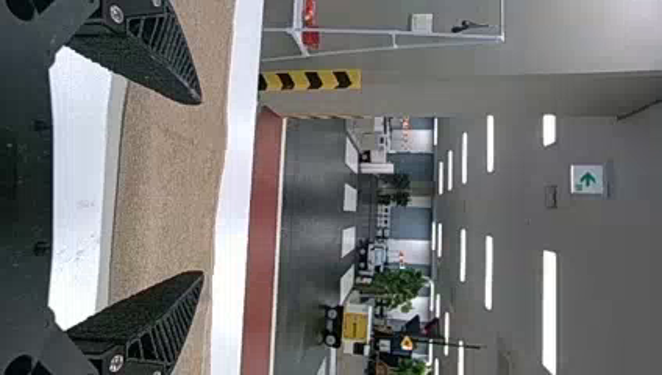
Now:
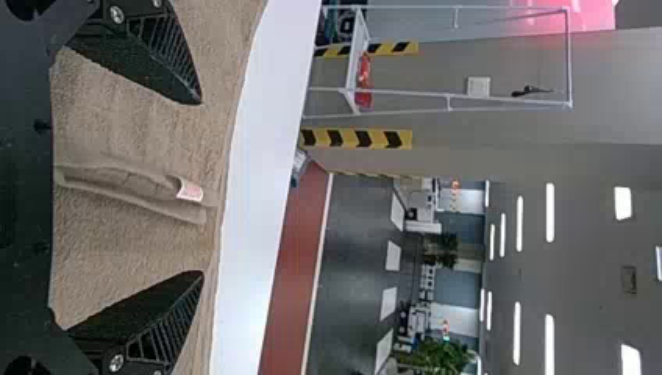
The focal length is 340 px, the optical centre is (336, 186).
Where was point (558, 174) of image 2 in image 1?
[495, 106]
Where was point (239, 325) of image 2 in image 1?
[229, 226]
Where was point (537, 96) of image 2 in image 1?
[474, 30]
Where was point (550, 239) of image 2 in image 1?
[490, 170]
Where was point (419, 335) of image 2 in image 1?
[378, 268]
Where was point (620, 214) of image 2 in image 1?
[546, 141]
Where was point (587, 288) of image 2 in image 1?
[520, 208]
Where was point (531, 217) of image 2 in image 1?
[474, 151]
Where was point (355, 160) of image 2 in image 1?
[306, 103]
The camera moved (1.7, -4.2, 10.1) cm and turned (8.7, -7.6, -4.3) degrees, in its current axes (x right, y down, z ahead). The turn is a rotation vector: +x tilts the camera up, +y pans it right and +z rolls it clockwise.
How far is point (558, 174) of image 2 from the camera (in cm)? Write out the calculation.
Match in image 1: (495, 106)
Lens distortion: small
Without the rotation = (495, 106) rotated by (-8.7, 7.6, 4.3) degrees = (554, 169)
Disparity in y = 169 − 174 = -5 px, too small to triangulate
Depth by eye ≈ 222.9 cm
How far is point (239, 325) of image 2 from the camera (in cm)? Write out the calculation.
Match in image 1: (229, 226)
Lens distortion: small
Without the rotation = (229, 226) rotated by (-8.7, 7.6, 4.3) degrees = (270, 271)
Disparity in y = 271 − 325 = -54 px
Pixels from centre = 271 − 186 = 85 px
Depth = (focal length × move down − pixels from centre × move ahead) ÷ disparity = (340 × (-4.2) − 85 × 10.1) ÷ (-54) = (-1428 − 858.5) ÷ (-54) = -2286.5 ÷ (-54) = 42.3 cm
